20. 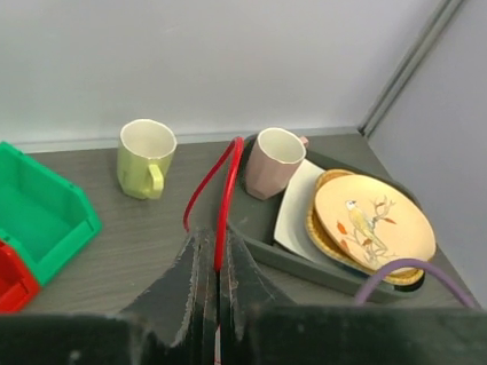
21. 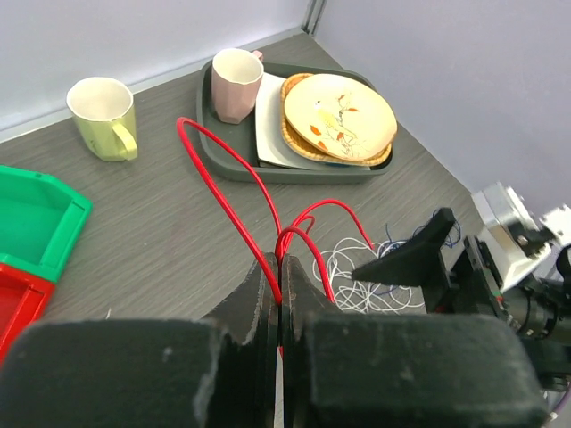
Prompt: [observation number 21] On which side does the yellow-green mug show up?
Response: left

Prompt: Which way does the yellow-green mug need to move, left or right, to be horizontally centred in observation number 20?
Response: right

